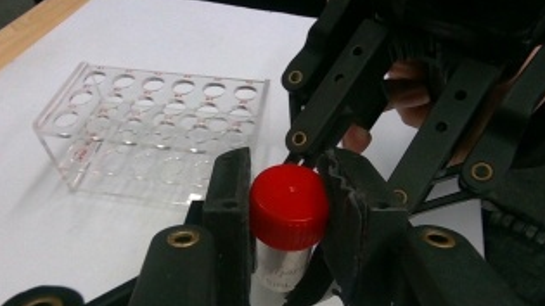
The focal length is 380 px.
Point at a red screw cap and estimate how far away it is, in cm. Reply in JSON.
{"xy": [288, 204], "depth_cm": 8.6}
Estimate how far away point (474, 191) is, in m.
0.101
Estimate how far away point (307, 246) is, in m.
0.088
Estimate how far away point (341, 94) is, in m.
0.125
